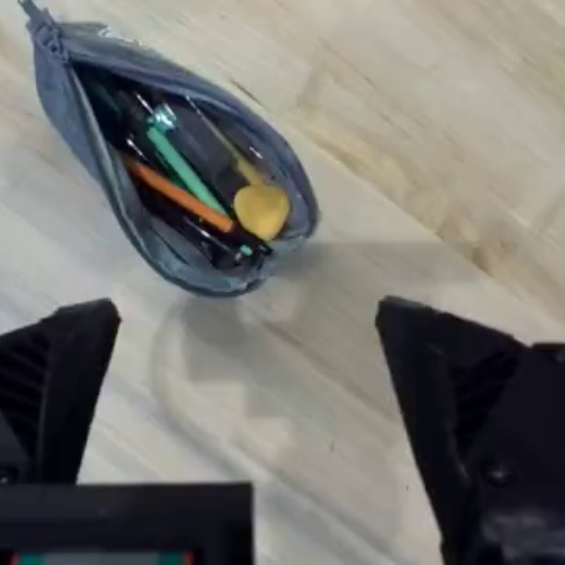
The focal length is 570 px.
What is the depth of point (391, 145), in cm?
43.9
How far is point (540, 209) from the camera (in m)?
0.440
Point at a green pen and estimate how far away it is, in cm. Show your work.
Location: (184, 167)
Opposite edges: (149, 128), (215, 209)
Apparent size = sqrt((215 - 149)^2 + (209 - 128)^2) = 104 px
True size ≈ 7.3 cm
Distance = focal length * true size / apparent size = 570 * 7.3 / 104 = 40.0 cm
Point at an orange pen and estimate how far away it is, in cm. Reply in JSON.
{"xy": [174, 198], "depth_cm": 40.6}
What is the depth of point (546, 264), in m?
0.442
